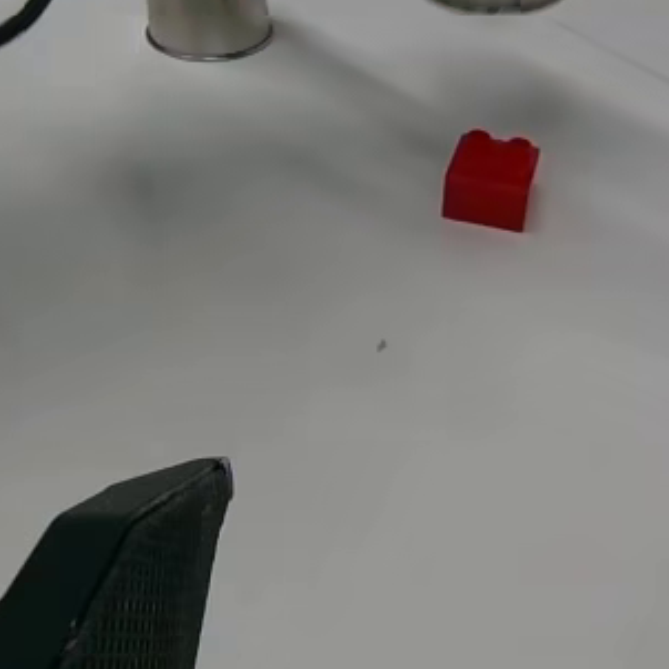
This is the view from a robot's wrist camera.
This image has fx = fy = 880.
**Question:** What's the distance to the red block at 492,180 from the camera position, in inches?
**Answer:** 12.3 in

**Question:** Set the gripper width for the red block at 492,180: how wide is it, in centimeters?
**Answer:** 3.0 cm

